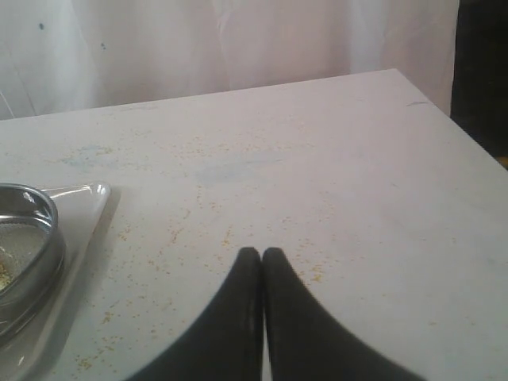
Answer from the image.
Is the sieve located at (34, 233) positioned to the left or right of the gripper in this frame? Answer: left
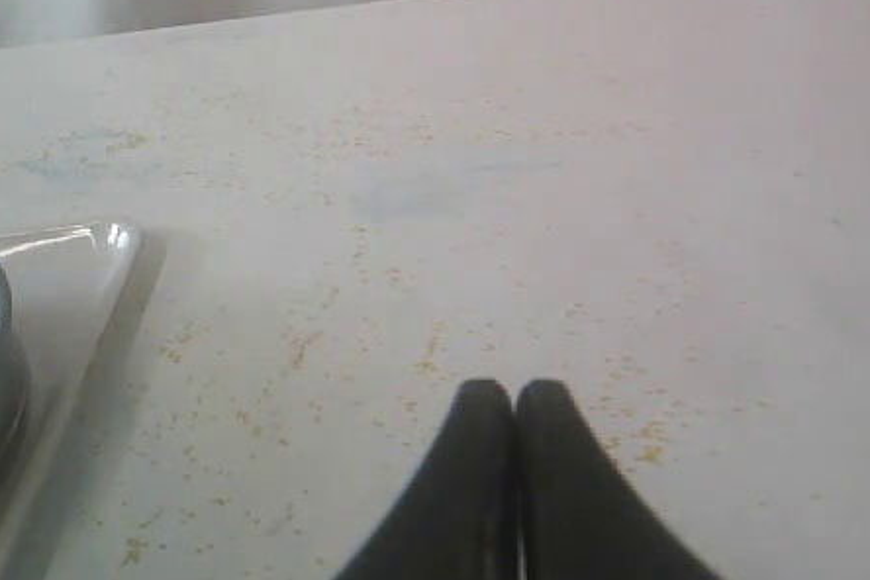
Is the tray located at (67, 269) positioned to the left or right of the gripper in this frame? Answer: left
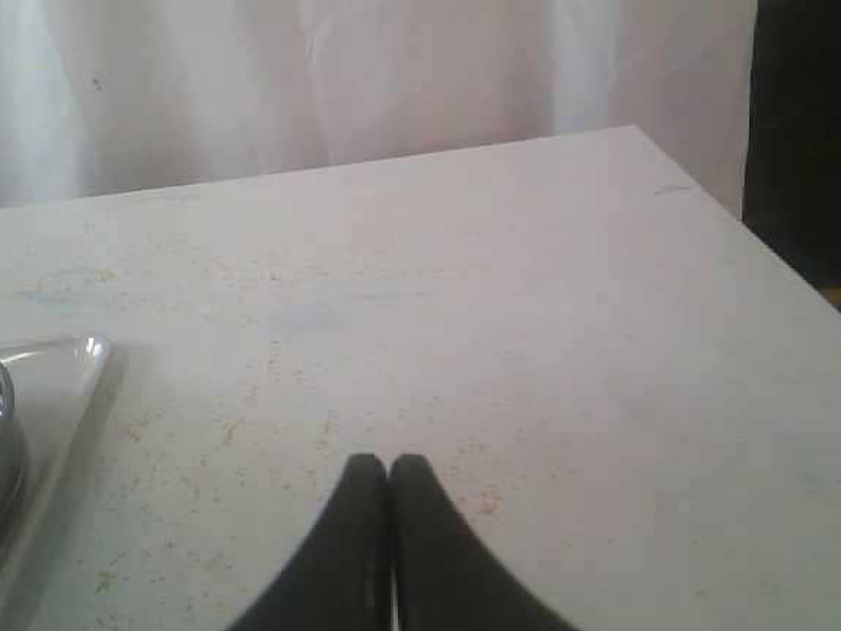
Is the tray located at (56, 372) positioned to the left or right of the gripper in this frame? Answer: left
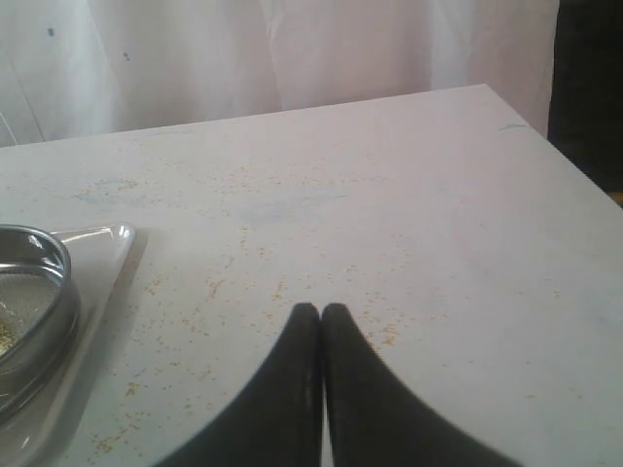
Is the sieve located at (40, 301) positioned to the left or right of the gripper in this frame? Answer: left
